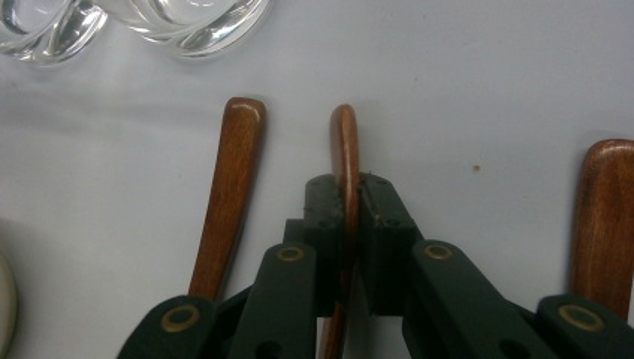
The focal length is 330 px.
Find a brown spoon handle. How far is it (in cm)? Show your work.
Location: (245, 109)
Edge pixels: (209, 194), (247, 202)
Span in pixels = sqrt((247 - 209)^2 + (202 - 194)^2) = 39 px
Physical span ≈ 1.4 cm
Depth = focal length * physical span / span in pixels = 330 * 1.4 / 39 = 11.8 cm
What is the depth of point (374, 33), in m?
0.117
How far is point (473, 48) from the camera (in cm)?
10.9
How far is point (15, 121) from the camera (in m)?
0.149
